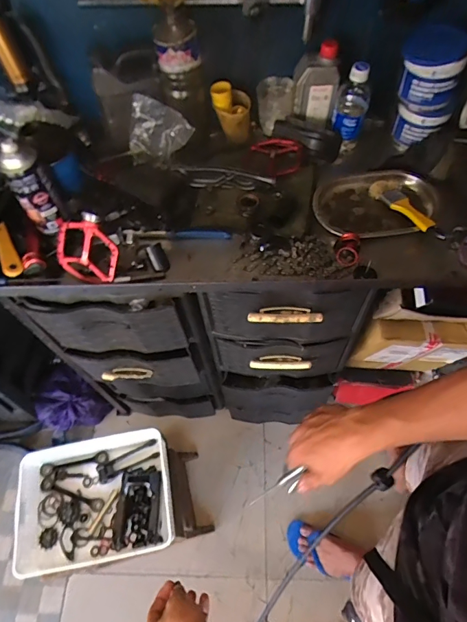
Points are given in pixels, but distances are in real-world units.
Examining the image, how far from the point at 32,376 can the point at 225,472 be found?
72.7 cm

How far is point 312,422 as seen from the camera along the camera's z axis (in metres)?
0.541

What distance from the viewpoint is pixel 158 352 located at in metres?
0.896

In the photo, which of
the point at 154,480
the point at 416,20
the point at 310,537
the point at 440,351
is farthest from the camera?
the point at 310,537

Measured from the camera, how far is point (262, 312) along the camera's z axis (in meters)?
0.773

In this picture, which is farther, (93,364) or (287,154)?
(93,364)

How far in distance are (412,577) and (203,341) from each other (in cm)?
59.4

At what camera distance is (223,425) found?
1391 millimetres

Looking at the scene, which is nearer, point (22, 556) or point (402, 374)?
point (22, 556)

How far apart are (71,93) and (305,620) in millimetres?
1460

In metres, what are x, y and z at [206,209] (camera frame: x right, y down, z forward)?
(-0.051, -0.193, 0.764)

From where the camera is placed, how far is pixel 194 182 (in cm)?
78.4

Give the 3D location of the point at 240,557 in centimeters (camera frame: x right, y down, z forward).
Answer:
(1.9, 73.6, 120.1)

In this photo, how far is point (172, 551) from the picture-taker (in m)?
1.265

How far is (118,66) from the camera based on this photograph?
716 mm

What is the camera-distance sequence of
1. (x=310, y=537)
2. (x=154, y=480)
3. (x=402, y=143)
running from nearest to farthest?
(x=402, y=143) < (x=154, y=480) < (x=310, y=537)

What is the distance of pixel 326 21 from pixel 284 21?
7.3 centimetres

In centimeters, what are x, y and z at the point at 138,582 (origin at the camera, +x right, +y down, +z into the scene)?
(-29.2, 83.3, 123.4)

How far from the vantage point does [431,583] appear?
0.425 meters

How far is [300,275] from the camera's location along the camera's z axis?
680 mm

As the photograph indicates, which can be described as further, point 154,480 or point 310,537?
point 310,537

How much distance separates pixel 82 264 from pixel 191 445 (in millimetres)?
862

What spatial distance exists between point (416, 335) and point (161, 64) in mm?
783
